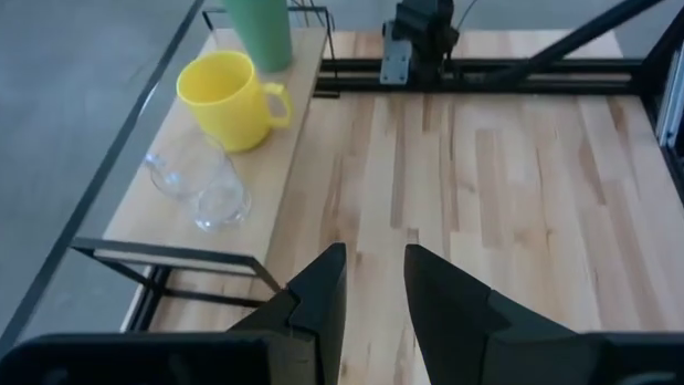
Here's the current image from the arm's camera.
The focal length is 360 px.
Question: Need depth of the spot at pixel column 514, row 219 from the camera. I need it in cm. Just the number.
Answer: 51.4

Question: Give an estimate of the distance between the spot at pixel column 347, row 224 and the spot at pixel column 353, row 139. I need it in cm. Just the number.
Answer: 16.2

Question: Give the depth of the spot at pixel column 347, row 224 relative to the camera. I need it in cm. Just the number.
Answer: 54.2

